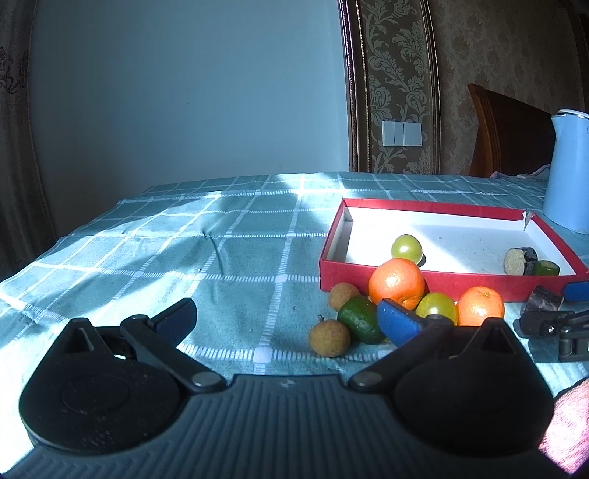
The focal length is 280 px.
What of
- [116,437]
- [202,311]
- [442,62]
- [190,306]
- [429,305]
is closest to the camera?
[116,437]

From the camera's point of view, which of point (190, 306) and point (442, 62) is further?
point (442, 62)

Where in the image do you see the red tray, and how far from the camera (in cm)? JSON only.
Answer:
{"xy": [434, 285], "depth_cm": 20.9}

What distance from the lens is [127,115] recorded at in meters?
0.78

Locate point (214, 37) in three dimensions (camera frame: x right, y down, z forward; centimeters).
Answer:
(-24.6, -66.3, 73.3)

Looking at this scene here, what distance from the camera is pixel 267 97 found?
2.746ft

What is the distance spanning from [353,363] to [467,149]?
1241 millimetres

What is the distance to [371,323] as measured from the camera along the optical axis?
17.9 centimetres

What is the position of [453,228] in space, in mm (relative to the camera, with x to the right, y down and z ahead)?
(241, -7, 347)

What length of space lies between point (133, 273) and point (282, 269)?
18.6 cm

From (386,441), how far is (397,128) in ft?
3.30

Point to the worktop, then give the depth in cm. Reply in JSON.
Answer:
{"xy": [220, 258], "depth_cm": 33.0}

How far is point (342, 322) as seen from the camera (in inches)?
7.46

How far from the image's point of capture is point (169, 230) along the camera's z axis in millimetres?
420

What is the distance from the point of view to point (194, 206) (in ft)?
1.73

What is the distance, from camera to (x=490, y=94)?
885mm

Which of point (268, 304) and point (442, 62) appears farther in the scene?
point (442, 62)

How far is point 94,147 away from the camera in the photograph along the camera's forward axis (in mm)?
790

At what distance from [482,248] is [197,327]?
345 millimetres
